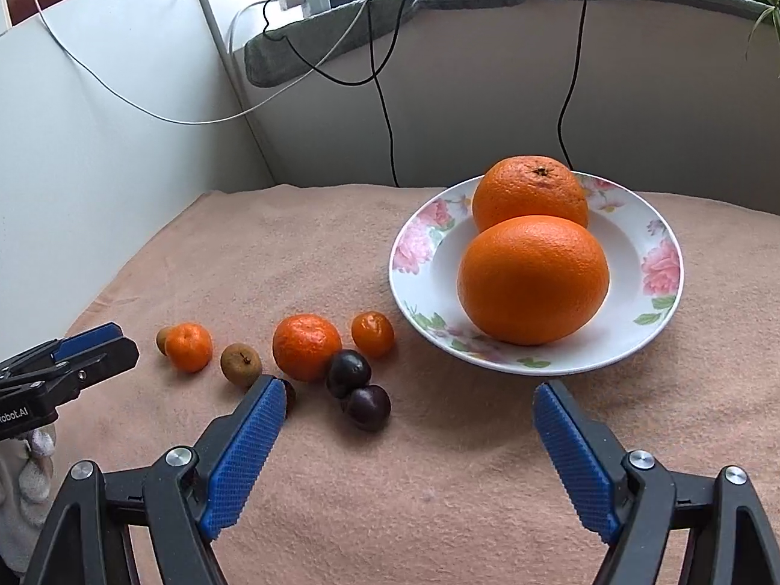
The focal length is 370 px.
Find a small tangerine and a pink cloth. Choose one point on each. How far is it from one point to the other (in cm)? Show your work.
Small tangerine: pixel (373, 333), depth ≈ 20.5 cm
Pink cloth: pixel (435, 536), depth ≈ 12.9 cm
Offset in the image plane ≈ 8.4 cm
Depth offset = 20.5 − 12.9 = 7.6 cm
Straight-line distance = √(offset in the image plane² + depth offset²) = √(8.4² + 7.6²) = 11.3 cm
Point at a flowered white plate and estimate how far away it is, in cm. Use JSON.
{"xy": [661, 265], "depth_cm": 17.5}
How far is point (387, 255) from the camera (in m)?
0.278
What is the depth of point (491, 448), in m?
0.156
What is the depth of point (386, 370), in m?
0.205
